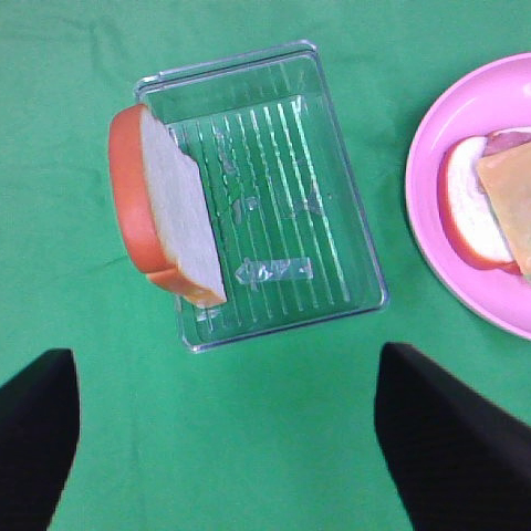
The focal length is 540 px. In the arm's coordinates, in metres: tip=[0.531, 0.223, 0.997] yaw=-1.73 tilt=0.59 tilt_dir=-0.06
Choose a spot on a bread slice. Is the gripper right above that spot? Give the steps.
Bread slice: at (158, 196)
Where the gripper would land: (237, 371)
Gap right in the image ~ -0.042 m
Gap up in the image ~ 0.091 m
Image right, in the arm's axes = (cos(yaw), sin(yaw)) = (cos(-1.73), sin(-1.73)) = (-0.159, -0.987)
Image up, in the arm's axes = (-sin(yaw), cos(yaw)) = (0.987, -0.159)
Move = gap right * image right + gap up * image up = -0.042 * (-0.159, -0.987) + 0.091 * (0.987, -0.159) = (0.096, 0.027) m
Goal = tip + move = (0.531, 0.223) + (0.096, 0.027) = (0.627, 0.250) m
Length of the move = sqrt(0.096**2 + 0.027**2) = 0.100 m
Lined up (within 0.02 m)? 0.100 >= 0.02, so no
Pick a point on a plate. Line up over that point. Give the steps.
Plate: at (522, 89)
Where the gripper would land: (237, 371)
Gap right in the image ~ 0.206 m
Gap up in the image ~ 0.206 m
Image right, in the arm's axes = (cos(yaw), sin(yaw)) = (cos(-1.73), sin(-1.73)) = (-0.159, -0.987)
Image up, in the arm's axes = (-sin(yaw), cos(yaw)) = (0.987, -0.159)
Move = gap right * image right + gap up * image up = 0.206 * (-0.159, -0.987) + 0.206 * (0.987, -0.159) = (0.171, -0.236) m
Goal = tip + move = (0.531, 0.223) + (0.171, -0.236) = (0.702, -0.013) m
Length of the move = sqrt(0.171**2 + (-0.236)**2) = 0.291 m
Already lined up (within 0.02 m)? 0.291 >= 0.02, so no
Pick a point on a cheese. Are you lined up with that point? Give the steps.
Cheese: at (530, 181)
Where the gripper would land: (237, 371)
Gap right in the image ~ 0.193 m
Gap up in the image ~ 0.127 m
Image right, in the arm's axes = (cos(yaw), sin(yaw)) = (cos(-1.73), sin(-1.73)) = (-0.159, -0.987)
Image up, in the arm's axes = (-sin(yaw), cos(yaw)) = (0.987, -0.159)
Move = gap right * image right + gap up * image up = 0.193 * (-0.159, -0.987) + 0.127 * (0.987, -0.159) = (0.095, -0.211) m
Goal = tip + move = (0.531, 0.223) + (0.095, -0.211) = (0.626, 0.012) m
Length of the move = sqrt(0.095**2 + (-0.211)**2) = 0.231 m
Lined up (within 0.02 m)? 0.231 >= 0.02, so no
